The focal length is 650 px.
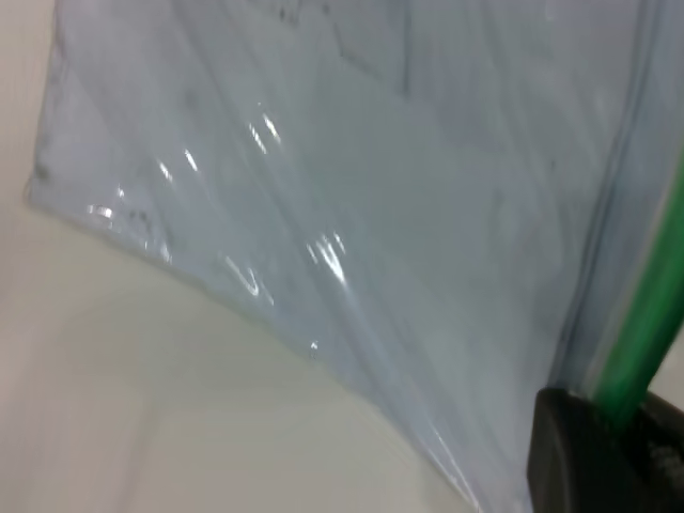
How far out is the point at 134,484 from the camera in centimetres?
24.6

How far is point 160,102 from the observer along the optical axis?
0.25 m

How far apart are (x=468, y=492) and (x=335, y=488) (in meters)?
0.04

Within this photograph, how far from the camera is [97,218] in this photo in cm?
25.4

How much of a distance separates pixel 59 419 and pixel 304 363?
0.343 feet

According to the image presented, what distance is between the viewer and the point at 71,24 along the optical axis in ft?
0.86

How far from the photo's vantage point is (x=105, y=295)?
252 millimetres

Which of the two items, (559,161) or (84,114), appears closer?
(559,161)

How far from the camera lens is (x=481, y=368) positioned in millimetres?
210

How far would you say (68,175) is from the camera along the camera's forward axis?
0.849 feet

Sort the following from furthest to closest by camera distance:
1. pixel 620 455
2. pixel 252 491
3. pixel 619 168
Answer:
pixel 252 491
pixel 619 168
pixel 620 455

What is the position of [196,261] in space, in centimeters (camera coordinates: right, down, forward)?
(-5.2, 0.0, 24.1)

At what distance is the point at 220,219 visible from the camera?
23.9 centimetres

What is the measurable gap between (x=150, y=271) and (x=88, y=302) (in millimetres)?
30

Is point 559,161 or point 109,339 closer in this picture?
point 559,161

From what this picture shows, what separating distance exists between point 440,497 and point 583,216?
100 mm

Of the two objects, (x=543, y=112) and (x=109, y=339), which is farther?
(x=109, y=339)

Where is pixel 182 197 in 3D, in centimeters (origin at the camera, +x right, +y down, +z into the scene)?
(-5.8, -2.4, 24.4)

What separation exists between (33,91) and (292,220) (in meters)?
0.12

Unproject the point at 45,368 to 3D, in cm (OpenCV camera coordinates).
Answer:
(-11.5, 4.2, 25.9)

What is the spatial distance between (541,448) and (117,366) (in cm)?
18.1

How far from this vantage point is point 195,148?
24.3 centimetres

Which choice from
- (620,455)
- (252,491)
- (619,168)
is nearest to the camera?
(620,455)
